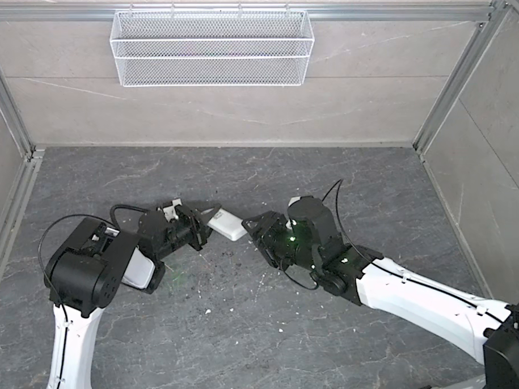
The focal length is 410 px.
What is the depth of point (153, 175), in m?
1.166
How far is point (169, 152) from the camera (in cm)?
122.3
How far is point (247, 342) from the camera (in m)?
0.868
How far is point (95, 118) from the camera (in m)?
1.178
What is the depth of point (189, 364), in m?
0.842
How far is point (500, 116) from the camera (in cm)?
95.7
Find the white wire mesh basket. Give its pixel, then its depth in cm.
(193, 54), 95.5 cm
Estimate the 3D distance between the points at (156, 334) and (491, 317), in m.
0.620
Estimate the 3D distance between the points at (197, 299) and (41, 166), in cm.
60.7
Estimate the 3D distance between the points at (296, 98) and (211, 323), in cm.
63.5
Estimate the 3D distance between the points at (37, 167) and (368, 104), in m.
0.961
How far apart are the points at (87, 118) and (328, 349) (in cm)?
86.2
